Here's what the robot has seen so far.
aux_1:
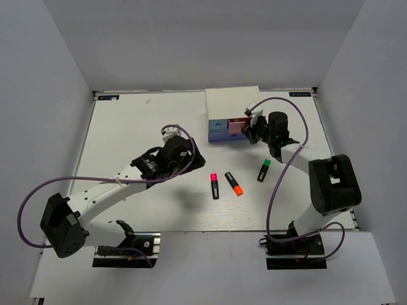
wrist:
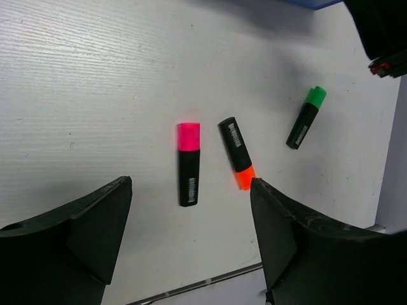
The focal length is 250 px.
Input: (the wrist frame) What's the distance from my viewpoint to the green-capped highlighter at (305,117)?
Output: 39.1 cm
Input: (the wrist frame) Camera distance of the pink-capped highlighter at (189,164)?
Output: 30.2 cm
